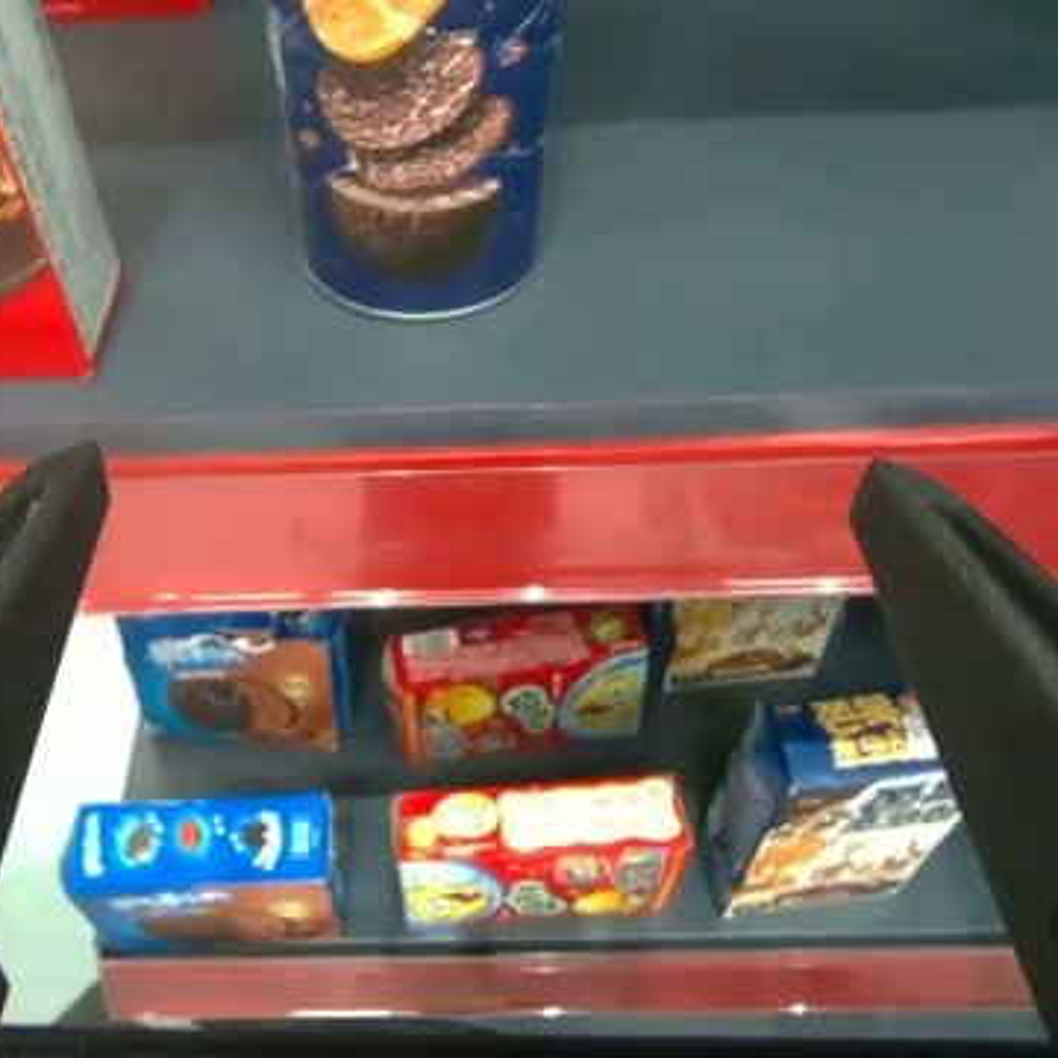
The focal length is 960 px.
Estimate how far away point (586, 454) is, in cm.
23.0
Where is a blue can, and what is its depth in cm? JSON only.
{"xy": [412, 74], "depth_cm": 21.1}
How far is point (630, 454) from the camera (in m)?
0.230
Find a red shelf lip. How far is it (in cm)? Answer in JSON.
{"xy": [777, 980], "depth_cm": 52.8}
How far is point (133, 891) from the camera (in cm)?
47.4
